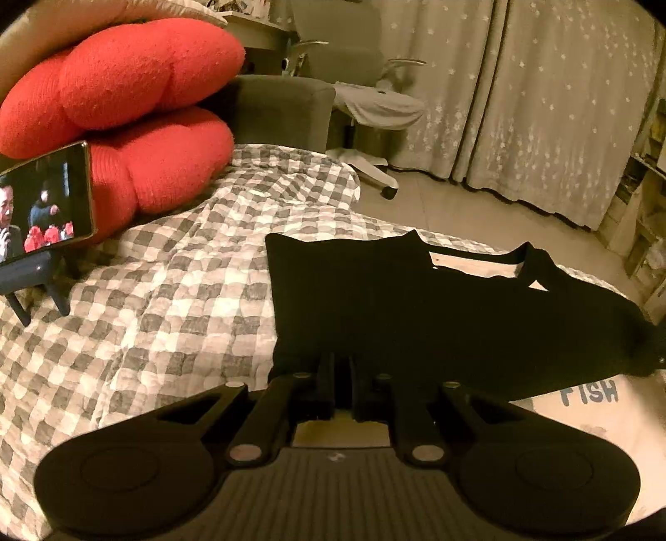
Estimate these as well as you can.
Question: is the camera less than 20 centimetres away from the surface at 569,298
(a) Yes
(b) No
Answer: b

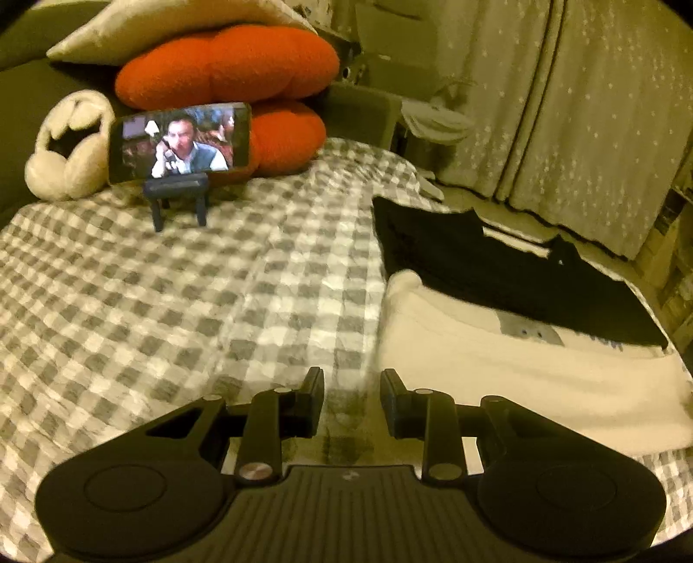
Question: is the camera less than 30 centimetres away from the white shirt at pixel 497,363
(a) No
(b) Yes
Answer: b

